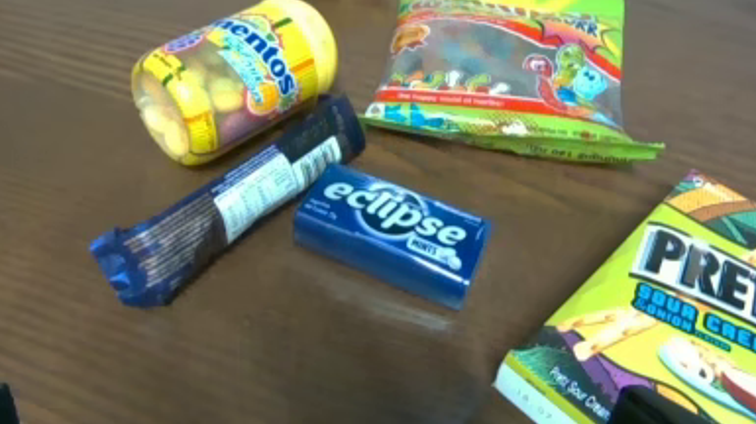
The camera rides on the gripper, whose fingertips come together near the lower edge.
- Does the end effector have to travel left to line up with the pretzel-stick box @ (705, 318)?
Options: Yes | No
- No
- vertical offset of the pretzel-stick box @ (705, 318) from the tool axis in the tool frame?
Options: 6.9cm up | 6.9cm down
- 6.9cm down
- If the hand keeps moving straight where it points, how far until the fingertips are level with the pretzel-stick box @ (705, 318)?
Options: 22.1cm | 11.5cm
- 11.5cm
